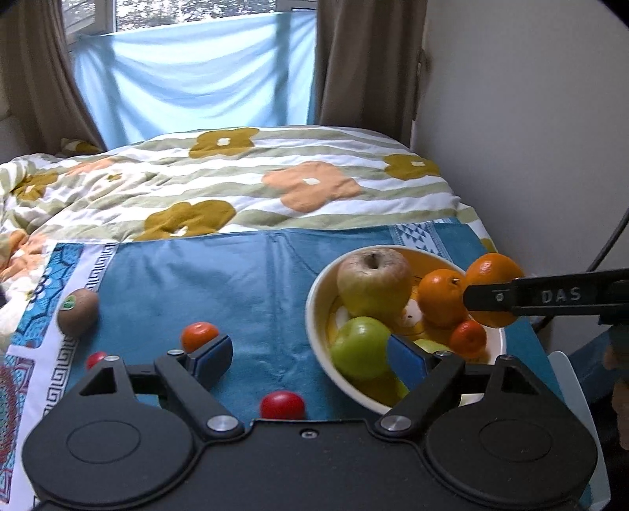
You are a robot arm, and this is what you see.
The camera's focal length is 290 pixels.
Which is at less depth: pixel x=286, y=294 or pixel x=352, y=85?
pixel x=286, y=294
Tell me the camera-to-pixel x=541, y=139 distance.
60.0 cm
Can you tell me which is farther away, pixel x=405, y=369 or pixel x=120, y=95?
pixel x=120, y=95
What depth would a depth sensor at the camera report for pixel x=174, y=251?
35.5 cm
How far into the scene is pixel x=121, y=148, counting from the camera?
105.8 cm
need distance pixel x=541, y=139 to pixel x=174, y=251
97.6 cm
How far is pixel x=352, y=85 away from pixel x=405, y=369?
144.8 cm
